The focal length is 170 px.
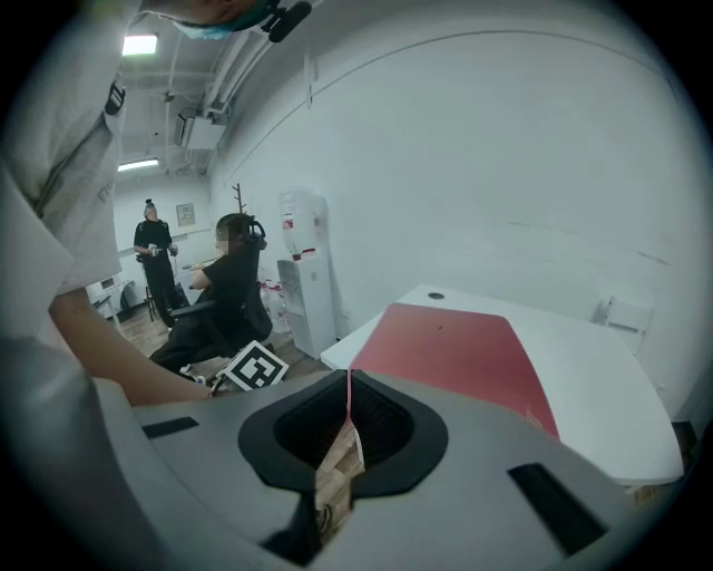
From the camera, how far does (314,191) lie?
1116 mm

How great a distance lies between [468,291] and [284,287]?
1232mm

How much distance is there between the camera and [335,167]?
39.04 inches

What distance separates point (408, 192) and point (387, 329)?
0.71 m

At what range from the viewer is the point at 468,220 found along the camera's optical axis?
661mm

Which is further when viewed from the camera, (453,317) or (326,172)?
(326,172)

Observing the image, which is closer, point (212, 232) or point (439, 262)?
point (439, 262)

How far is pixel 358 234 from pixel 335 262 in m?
0.30

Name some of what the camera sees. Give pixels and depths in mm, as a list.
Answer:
- mat [457, 347]: 364 mm

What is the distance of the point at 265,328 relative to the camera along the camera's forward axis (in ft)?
3.63

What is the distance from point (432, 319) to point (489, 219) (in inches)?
21.30

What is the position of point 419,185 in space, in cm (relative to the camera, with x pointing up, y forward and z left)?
(49.6, 74.3, -31.5)

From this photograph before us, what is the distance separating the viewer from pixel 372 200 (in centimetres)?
91.9

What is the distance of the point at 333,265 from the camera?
1270 millimetres

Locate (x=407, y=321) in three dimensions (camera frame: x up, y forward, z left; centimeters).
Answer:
(-11.1, 49.5, -15.5)

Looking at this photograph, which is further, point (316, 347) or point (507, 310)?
point (316, 347)

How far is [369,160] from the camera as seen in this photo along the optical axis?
0.84 metres

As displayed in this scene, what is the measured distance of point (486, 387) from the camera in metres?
0.25
